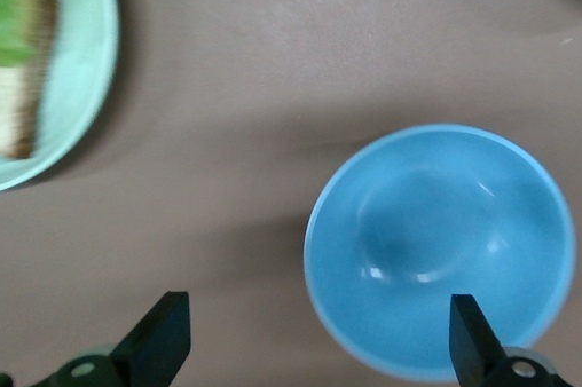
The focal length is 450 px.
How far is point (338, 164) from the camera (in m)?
0.270
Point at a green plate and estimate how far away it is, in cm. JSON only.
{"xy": [87, 33], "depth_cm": 24.9}
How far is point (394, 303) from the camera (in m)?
0.262
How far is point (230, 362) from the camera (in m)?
0.285
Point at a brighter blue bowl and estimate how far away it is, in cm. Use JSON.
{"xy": [441, 211], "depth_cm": 26.0}
